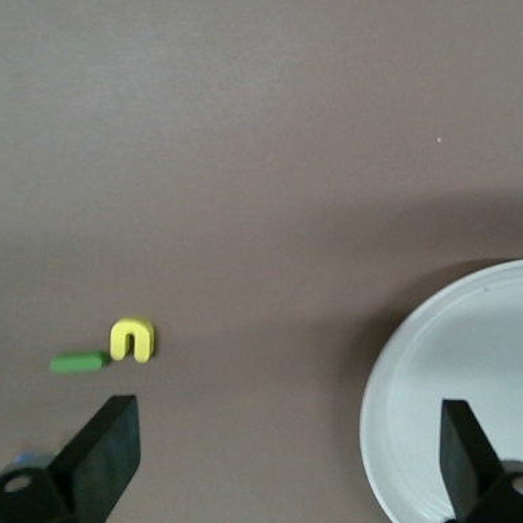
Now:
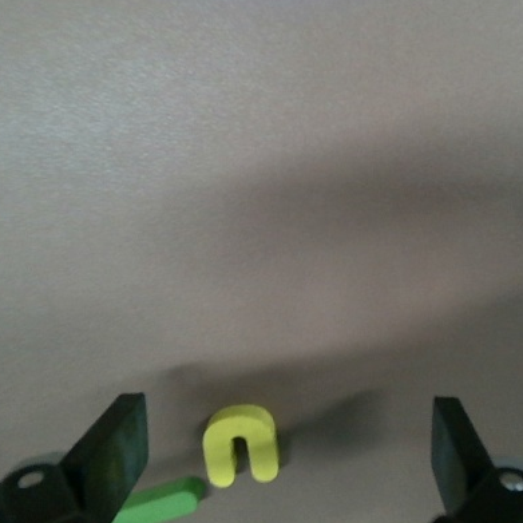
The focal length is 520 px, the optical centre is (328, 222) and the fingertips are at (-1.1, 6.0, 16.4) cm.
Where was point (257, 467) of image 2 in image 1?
[138, 353]
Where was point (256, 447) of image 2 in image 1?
[139, 341]
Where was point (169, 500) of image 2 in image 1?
[85, 360]
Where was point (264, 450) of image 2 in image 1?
[143, 344]
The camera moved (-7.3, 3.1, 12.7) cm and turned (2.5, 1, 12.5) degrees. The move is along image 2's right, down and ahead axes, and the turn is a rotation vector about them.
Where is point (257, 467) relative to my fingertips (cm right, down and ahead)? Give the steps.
In image 1: (138, 353)
Lens distortion: small
Corrected for the turn = (138, 353) rotated by (-2.5, -1, -12.5) degrees = (161, 418)
Parallax in x = 161 - 257 = -96 px
Pixels from centre = 161 - 328 = -167 px
Depth = (focal length * move right - pixels from centre * move ahead) / parallax = (520 * (-7.3) - (-167) * 12.7) / (-96) = (-3796 - (-2120.9)) / (-96) = -1675.1 / (-96) = 17.4 cm
Right of the camera = (x - centre x) * depth / focal length = (257 - 328) * 17.4 / 520 = -2.4 cm
Down from the camera = (y - centre y) * depth / focal length = (467 - 222) * 17.4 / 520 = 8.2 cm
From the fingertips = (right, down, depth) - fingertips = (-2.4, 8.2, 17.4) - (-1.1, 6.0, 16.4) = (-1.3, 2.2, 1.0) cm
If I closed now, would that point be between the fingertips? no
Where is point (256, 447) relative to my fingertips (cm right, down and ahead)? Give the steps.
In image 1: (139, 341)
Lens distortion: small
Corrected for the turn = (139, 341) rotated by (-2.5, -1, -12.5) degrees = (160, 406)
Parallax in x = 160 - 256 = -96 px
Pixels from centre = 160 - 328 = -168 px
Depth = (focal length * move right - pixels from centre * move ahead) / parallax = (520 * (-7.3) - (-168) * 12.7) / (-96) = (-3796 - (-2133.6)) / (-96) = -1662.4 / (-96) = 17.3 cm
Right of the camera = (x - centre x) * depth / focal length = (256 - 328) * 17.3 / 520 = -2.4 cm
Down from the camera = (y - centre y) * depth / focal length = (447 - 222) * 17.3 / 520 = 7.5 cm
From the fingertips = (right, down, depth) - fingertips = (-2.4, 7.5, 17.3) - (-1.1, 6.0, 16.4) = (-1.3, 1.5, 0.9) cm
If I closed now, would that point be between the fingertips? maybe
